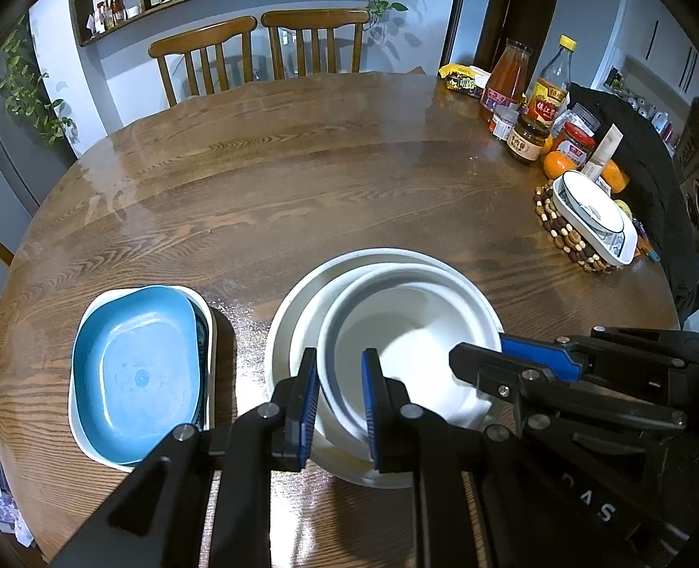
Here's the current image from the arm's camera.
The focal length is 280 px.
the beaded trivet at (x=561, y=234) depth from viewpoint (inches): 10.9
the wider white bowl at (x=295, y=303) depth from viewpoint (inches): 6.1
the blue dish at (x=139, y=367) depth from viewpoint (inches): 6.7
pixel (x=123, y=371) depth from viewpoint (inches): 6.5
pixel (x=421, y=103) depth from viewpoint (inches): 17.3
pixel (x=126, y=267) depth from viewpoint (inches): 9.0
